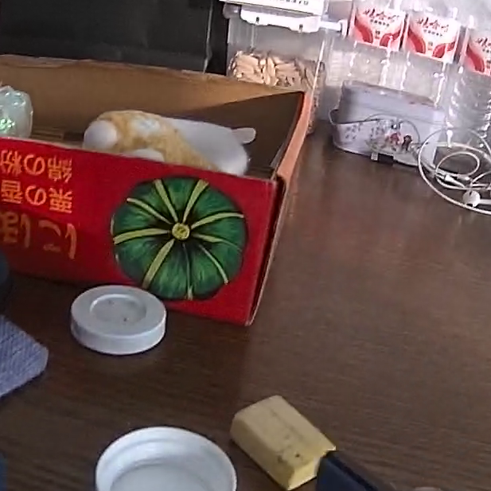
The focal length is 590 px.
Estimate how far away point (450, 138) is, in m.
0.59
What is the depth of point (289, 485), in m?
0.19
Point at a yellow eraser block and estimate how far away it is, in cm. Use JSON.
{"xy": [281, 442], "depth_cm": 19.3}
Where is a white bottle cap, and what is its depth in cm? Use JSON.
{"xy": [165, 490], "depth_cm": 17.3}
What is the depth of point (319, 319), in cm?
28.3
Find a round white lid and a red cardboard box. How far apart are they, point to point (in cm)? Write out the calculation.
Round white lid: at (118, 321), depth: about 25.0 cm
Red cardboard box: at (2, 192), depth: about 26.3 cm
Offset across the image: about 8.1 cm
Depth offset = 26.3 - 25.0 = 1.3 cm
Straight-line distance = sqrt(offset across the image^2 + depth offset^2) = sqrt(8.1^2 + 1.3^2) = 8.2 cm
